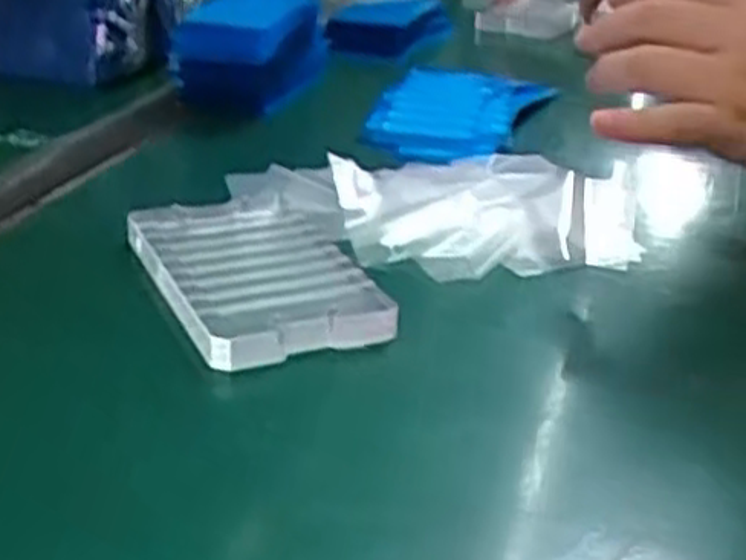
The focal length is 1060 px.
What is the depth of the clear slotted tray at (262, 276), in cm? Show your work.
Edge pixels: (165, 302), (397, 304)
True size ≈ 8.9 cm
Apparent size = √((397 − 165)² + (304 − 302)²) = 232 px
Distance from the camera = focal length × true size / apparent size = 1060 × 8.9 / 232 = 40.7 cm
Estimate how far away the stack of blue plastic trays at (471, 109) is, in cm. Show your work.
Edge pixels: (361, 138), (556, 91)
True size ≈ 11.8 cm
Apparent size = √((556 − 361)² + (138 − 91)²) = 201 px
Distance from the camera = focal length × true size / apparent size = 1060 × 11.8 / 201 = 62.2 cm
